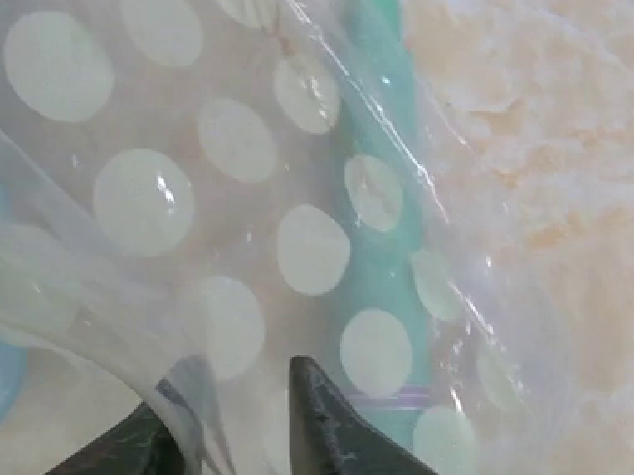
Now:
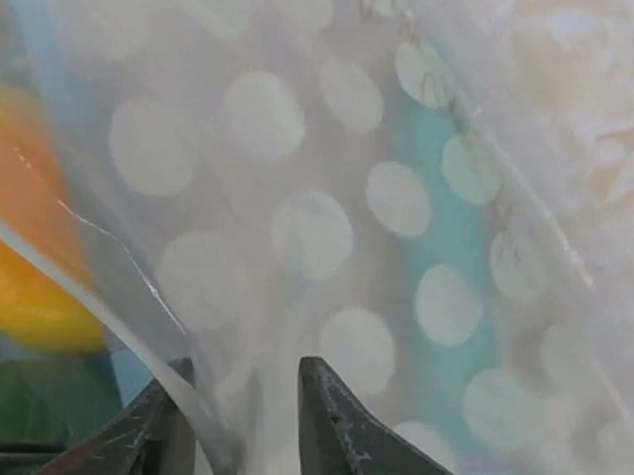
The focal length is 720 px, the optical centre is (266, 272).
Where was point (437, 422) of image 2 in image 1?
[288, 354]
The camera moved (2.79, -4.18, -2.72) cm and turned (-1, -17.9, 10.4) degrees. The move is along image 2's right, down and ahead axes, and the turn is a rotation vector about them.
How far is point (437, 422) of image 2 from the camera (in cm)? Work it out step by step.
In image 1: (288, 354)
Lens distortion: small
With the camera's turn undone = (288, 354) rotated by (1, 17.9, -10.4) degrees = (536, 319)
Shift in y = 319 - 422 = -103 px
Pixels from centre = 319 - 272 = 47 px
Depth = (focal length * move down - pixels from centre * move ahead) / shift = (720 * (-4.18) - 47 * (-2.72)) / (-103) = (-3009.6 - (-127.84)) / (-103) = -2881.76 / (-103) = 28.0 cm
